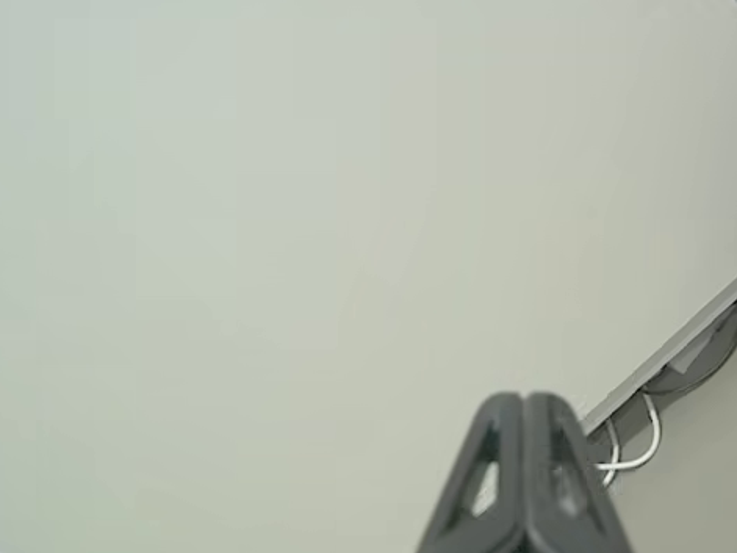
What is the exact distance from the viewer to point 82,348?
83.2 centimetres

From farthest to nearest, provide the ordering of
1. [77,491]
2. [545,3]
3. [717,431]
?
[77,491], [717,431], [545,3]

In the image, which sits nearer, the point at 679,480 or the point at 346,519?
the point at 679,480

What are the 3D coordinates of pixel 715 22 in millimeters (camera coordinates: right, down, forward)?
(305, -228, 667)

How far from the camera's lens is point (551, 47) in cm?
68.5

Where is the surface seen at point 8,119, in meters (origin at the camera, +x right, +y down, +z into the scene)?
(-0.300, -0.129, 0.741)

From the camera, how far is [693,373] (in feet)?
2.75

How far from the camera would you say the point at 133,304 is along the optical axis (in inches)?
31.87

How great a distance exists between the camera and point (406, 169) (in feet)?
2.42

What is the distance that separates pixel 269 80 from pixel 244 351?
27.1 centimetres

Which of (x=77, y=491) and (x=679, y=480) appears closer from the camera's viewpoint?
(x=679, y=480)

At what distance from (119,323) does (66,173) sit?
15.1 centimetres

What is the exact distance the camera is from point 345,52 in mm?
699

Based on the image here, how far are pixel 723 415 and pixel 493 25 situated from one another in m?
0.46

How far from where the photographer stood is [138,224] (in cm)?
77.4

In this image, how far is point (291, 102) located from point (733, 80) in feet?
1.31

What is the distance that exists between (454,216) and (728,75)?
0.939ft

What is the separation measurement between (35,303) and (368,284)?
0.32 meters

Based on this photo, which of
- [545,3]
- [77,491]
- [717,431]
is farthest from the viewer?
[77,491]

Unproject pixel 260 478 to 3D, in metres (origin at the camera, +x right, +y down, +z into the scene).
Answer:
(-0.123, 0.230, 0.892)

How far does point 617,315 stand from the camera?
0.79 metres

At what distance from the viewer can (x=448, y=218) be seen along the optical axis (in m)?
0.75

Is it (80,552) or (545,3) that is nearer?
(545,3)
